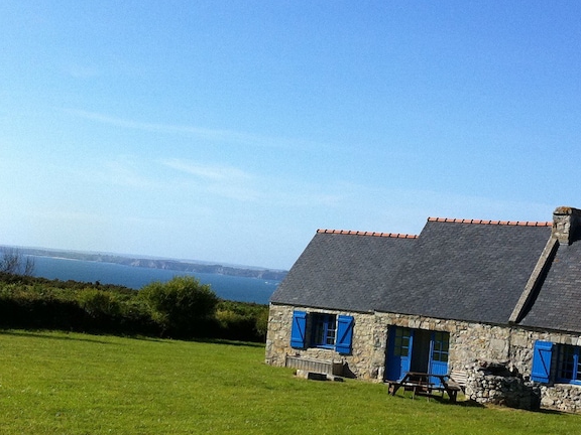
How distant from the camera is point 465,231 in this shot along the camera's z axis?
1113 inches

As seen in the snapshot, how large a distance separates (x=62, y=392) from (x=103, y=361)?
281 inches

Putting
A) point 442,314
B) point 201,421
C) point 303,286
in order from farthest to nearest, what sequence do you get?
point 303,286
point 442,314
point 201,421

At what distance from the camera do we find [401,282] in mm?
27149

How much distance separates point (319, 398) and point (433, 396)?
164 inches

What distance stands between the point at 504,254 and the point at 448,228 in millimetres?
3268

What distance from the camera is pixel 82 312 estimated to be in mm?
35970

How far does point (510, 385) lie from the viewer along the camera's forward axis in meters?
21.8

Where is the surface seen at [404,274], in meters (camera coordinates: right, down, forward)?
(3.85, 1.92, 27.52)

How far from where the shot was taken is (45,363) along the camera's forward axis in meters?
21.9

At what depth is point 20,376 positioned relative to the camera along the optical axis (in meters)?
18.5

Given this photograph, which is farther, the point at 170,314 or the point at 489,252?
the point at 170,314

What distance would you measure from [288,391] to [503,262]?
888 cm

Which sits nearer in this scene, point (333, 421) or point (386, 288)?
point (333, 421)

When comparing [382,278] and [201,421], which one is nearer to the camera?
[201,421]

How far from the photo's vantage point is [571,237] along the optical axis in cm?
2523

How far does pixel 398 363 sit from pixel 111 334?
14463 mm

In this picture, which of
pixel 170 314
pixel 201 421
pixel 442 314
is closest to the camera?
pixel 201 421

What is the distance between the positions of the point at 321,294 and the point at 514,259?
22.9 feet

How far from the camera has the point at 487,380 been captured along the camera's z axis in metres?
22.1

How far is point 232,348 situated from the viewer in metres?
33.9

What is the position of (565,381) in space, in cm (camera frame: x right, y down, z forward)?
(758, 453, 2214)

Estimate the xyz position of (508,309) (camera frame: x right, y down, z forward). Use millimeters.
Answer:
(6357, 2695, 23564)
